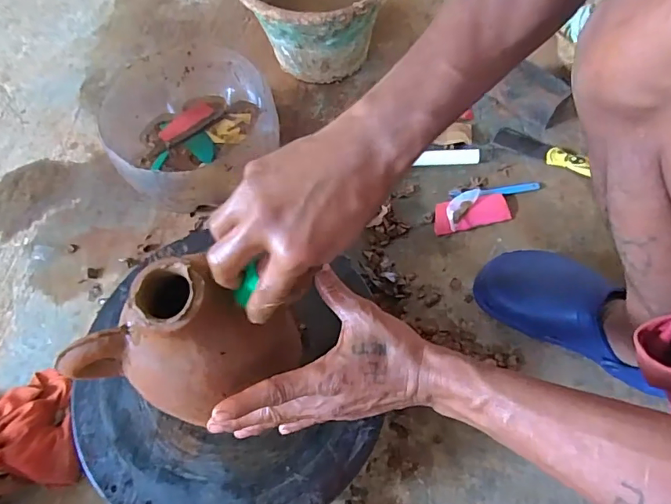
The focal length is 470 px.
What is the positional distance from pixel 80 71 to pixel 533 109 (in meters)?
0.821

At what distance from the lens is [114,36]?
36.80 inches

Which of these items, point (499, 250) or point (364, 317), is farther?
point (499, 250)

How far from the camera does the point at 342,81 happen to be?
82.1 centimetres

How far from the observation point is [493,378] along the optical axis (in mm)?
345

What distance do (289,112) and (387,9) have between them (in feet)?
0.921

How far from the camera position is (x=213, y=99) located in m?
0.771

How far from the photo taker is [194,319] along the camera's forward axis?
1.125ft

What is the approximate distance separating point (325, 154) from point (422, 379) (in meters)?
0.189

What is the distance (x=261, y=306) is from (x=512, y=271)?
367mm

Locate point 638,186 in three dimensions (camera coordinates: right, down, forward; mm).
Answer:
(182, -39, 280)

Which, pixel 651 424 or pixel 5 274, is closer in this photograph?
pixel 651 424

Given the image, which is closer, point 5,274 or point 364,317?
point 364,317

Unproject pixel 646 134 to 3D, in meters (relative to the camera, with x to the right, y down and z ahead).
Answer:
(0.169, -0.064, 0.254)

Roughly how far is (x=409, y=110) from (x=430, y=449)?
401 mm

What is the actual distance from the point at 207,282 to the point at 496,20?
0.867ft

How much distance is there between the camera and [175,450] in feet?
1.562

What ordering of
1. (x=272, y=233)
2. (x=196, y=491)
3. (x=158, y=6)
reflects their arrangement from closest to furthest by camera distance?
(x=272, y=233) → (x=196, y=491) → (x=158, y=6)

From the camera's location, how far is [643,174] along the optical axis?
0.892ft

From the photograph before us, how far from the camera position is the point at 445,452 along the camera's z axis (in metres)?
0.535

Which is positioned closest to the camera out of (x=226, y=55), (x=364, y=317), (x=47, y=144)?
(x=364, y=317)

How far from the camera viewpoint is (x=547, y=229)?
2.159ft

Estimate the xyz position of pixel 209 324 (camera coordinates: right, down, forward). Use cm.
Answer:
(-9.4, 5.5, 35.1)
